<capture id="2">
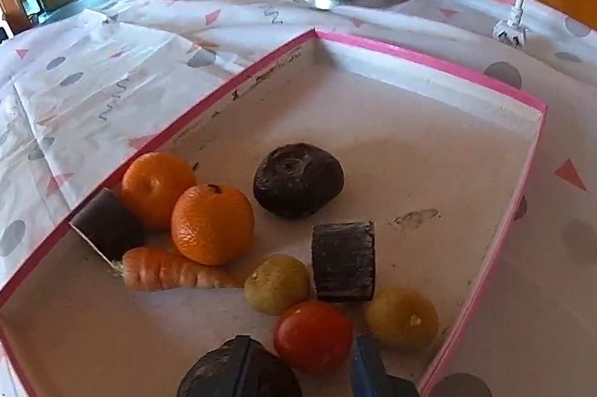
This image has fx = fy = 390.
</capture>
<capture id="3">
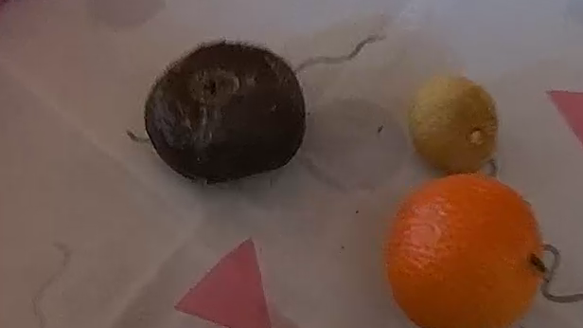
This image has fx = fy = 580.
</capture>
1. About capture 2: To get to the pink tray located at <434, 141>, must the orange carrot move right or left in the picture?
right
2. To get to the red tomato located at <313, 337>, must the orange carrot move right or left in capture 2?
right
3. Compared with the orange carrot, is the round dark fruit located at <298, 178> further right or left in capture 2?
right
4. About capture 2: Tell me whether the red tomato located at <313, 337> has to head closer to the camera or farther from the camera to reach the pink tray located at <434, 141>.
farther
